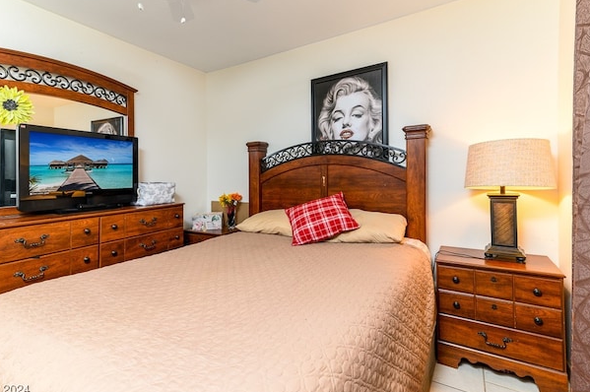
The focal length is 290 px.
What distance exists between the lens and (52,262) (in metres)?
1.81

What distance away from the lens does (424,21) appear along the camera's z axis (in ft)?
7.57

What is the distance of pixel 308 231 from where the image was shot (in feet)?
7.00

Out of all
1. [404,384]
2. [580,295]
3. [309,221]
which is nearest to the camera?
[580,295]

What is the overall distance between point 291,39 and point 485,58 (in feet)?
5.29

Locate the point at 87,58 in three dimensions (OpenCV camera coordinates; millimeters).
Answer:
(-1778, -1176, 2391)

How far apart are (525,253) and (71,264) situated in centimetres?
307

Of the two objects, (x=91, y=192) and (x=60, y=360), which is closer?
(x=60, y=360)

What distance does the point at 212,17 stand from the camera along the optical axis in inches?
90.0

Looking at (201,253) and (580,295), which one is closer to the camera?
(580,295)

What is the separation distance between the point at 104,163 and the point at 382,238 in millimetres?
2318

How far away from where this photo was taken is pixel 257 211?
9.75 feet

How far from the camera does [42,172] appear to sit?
201 centimetres

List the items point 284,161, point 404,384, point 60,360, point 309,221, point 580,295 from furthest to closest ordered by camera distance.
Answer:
1. point 284,161
2. point 309,221
3. point 404,384
4. point 60,360
5. point 580,295

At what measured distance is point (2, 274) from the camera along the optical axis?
1.59m

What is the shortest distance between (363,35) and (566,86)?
151 centimetres

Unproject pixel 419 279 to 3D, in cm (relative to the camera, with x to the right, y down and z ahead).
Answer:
(69, 46, 162)

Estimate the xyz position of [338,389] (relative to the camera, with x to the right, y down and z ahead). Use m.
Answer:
(0.10, 0.47, 0.71)

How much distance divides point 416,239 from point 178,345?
1.89 metres

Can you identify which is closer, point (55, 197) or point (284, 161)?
point (55, 197)

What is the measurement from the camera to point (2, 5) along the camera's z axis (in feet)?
6.27

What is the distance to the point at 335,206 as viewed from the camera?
2.25 m

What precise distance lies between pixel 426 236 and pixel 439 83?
1.21 m
